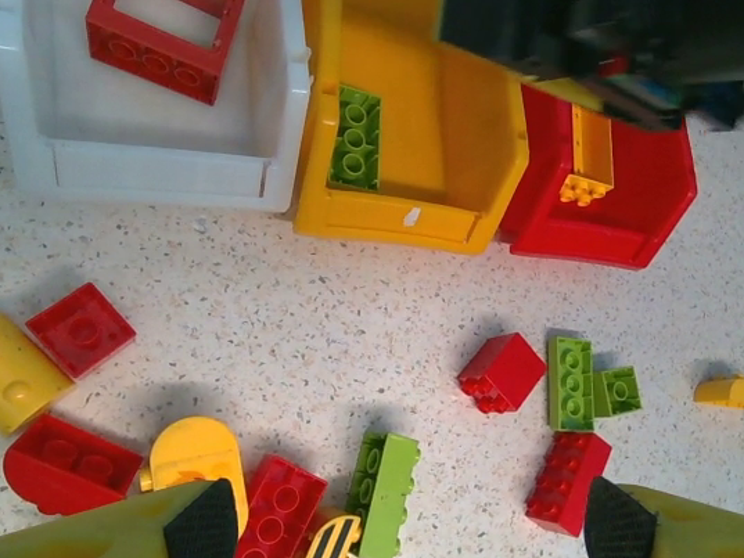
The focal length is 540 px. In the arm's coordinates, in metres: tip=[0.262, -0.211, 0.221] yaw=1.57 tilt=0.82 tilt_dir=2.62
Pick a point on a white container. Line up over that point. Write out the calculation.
White container: at (155, 175)
Where the gripper would land: (231, 459)
Error right in the image ≈ -0.044 m
Error up in the image ≈ 0.129 m
Image right, in the arm's axes = (cos(yaw), sin(yaw)) = (cos(1.57), sin(1.57)) = (0.001, 1.000)
Image up, in the arm's axes = (-sin(yaw), cos(yaw)) = (-1.000, 0.001)
Move = error right * image right + error up * image up = -0.044 * (0.001, 1.000) + 0.129 * (-1.000, 0.001) = (-0.129, -0.044) m
New position = tip + move = (0.262, -0.211) + (-0.129, -0.044) = (0.133, -0.255) m
Distance to move = sqrt((-0.129)^2 + (-0.044)^2) = 0.136 m
Already lined up (within 0.02 m)? 0.136 >= 0.02, so no
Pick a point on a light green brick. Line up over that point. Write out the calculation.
Light green brick: at (384, 496)
Where the gripper would land: (231, 459)
Error right in the image ≈ 0.078 m
Error up in the image ≈ -0.020 m
Image right, in the arm's axes = (cos(yaw), sin(yaw)) = (cos(1.57), sin(1.57)) = (0.001, 1.000)
Image up, in the arm's axes = (-sin(yaw), cos(yaw)) = (-1.000, 0.001)
Move = error right * image right + error up * image up = 0.078 * (0.001, 1.000) + (-0.020) * (-1.000, 0.001) = (0.020, 0.078) m
New position = tip + move = (0.262, -0.211) + (0.020, 0.078) = (0.282, -0.133) m
Distance to move = sqrt(0.020^2 + 0.078^2) = 0.081 m
Already lined up (within 0.02 m)? 0.081 >= 0.02, so no
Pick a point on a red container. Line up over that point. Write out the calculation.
Red container: at (654, 175)
Where the gripper would land: (231, 459)
Error right in the image ≈ 0.273 m
Error up in the image ≈ 0.191 m
Image right, in the arm's axes = (cos(yaw), sin(yaw)) = (cos(1.57), sin(1.57)) = (0.001, 1.000)
Image up, in the arm's axes = (-sin(yaw), cos(yaw)) = (-1.000, 0.001)
Move = error right * image right + error up * image up = 0.273 * (0.001, 1.000) + 0.191 * (-1.000, 0.001) = (-0.191, 0.273) m
New position = tip + move = (0.262, -0.211) + (-0.191, 0.273) = (0.071, 0.062) m
Distance to move = sqrt((-0.191)^2 + 0.273^2) = 0.333 m
Already lined up (within 0.02 m)? 0.333 >= 0.02, so no
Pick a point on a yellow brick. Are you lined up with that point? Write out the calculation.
Yellow brick: at (592, 161)
Where the gripper would land: (231, 459)
Error right in the image ≈ 0.251 m
Error up in the image ≈ 0.213 m
Image right, in the arm's axes = (cos(yaw), sin(yaw)) = (cos(1.57), sin(1.57)) = (0.001, 1.000)
Image up, in the arm's axes = (-sin(yaw), cos(yaw)) = (-1.000, 0.001)
Move = error right * image right + error up * image up = 0.251 * (0.001, 1.000) + 0.213 * (-1.000, 0.001) = (-0.213, 0.251) m
New position = tip + move = (0.262, -0.211) + (-0.213, 0.251) = (0.049, 0.040) m
Distance to move = sqrt((-0.213)^2 + 0.251^2) = 0.329 m
Lined up (within 0.02 m)? 0.329 >= 0.02, so no
